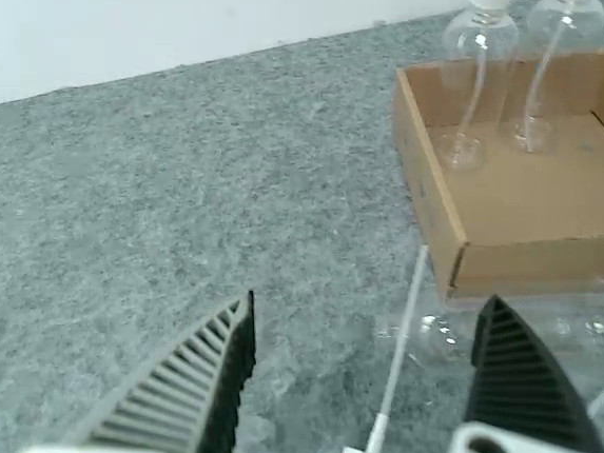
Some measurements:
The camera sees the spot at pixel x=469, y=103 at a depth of 32.5 cm.
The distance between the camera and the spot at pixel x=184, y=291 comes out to 30.3 cm.
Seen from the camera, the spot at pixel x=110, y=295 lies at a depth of 30.7 cm.
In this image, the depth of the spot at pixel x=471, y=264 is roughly 24.2 cm.
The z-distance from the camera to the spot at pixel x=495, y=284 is 25.5 cm.
